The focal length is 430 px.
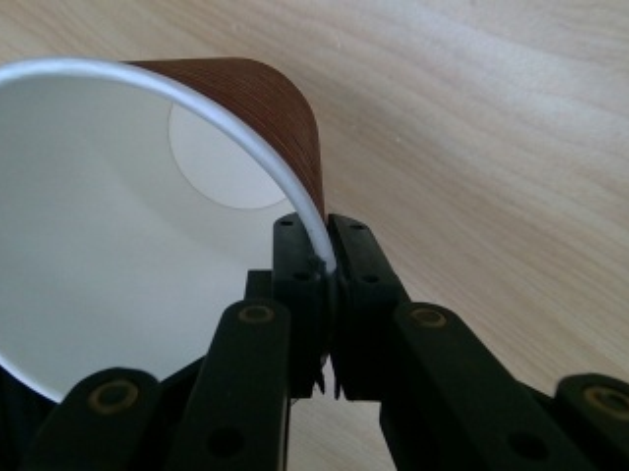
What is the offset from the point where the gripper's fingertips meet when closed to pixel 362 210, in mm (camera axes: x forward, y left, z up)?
(87, -22, 18)

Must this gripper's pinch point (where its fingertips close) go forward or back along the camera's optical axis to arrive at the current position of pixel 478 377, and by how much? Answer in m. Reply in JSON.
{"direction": "back", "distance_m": 0.053}

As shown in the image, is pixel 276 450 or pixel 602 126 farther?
pixel 602 126

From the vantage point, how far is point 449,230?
20.1 cm

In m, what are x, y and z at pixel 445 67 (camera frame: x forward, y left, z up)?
(0.188, -0.056, 0.072)

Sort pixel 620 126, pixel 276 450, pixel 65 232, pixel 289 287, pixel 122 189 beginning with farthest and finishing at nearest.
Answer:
pixel 620 126 > pixel 122 189 > pixel 65 232 > pixel 289 287 > pixel 276 450

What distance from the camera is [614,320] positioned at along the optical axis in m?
0.207

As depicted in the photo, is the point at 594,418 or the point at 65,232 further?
the point at 65,232

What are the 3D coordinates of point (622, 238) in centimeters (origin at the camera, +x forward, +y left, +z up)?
(20.0, -13.7, -0.1)

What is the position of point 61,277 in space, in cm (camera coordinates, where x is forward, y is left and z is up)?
(14.1, 8.7, -1.5)

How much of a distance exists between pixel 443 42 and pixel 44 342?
0.621ft

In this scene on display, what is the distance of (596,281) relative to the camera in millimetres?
204

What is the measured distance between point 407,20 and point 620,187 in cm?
11.8

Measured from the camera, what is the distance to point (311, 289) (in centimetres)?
7.9

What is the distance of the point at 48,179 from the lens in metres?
0.128

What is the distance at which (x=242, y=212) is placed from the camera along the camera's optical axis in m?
0.202

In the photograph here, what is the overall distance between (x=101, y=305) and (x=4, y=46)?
0.136m

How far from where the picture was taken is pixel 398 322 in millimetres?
73

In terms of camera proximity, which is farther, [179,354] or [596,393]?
[179,354]

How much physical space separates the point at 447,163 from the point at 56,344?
16.9 cm

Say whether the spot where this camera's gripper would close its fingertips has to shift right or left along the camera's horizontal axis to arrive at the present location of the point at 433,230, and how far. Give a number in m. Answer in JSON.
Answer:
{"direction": "right", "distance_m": 0.054}

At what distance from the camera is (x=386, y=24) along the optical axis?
18.5 centimetres

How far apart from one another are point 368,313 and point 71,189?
0.391ft

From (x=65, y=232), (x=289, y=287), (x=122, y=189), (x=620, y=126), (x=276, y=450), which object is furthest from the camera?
(x=620, y=126)

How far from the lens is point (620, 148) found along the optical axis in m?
0.193

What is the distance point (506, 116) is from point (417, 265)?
0.076m

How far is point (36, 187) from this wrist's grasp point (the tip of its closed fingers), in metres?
0.088
